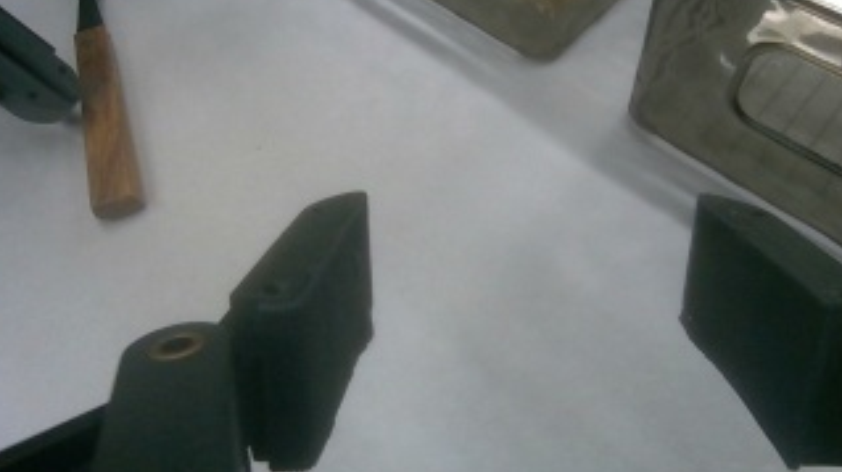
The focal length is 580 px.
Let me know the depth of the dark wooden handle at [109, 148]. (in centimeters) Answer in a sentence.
The camera is separated from the dark wooden handle at [109, 148] by 21 centimeters.
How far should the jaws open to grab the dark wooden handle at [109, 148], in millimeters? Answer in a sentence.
The real width of the dark wooden handle at [109, 148] is roughly 15 millimeters.
